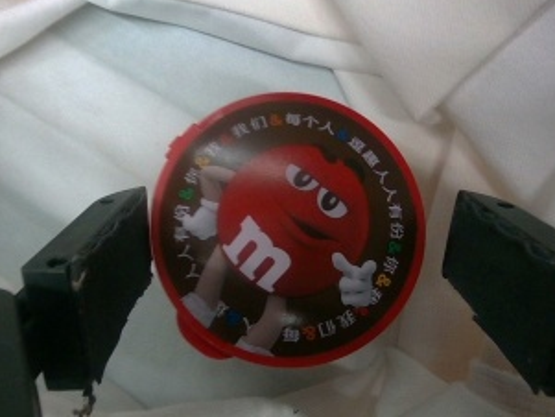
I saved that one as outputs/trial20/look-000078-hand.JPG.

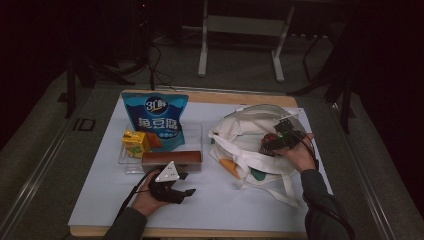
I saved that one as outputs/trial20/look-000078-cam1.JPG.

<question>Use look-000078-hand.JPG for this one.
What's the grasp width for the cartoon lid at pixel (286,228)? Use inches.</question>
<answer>2.3</answer>
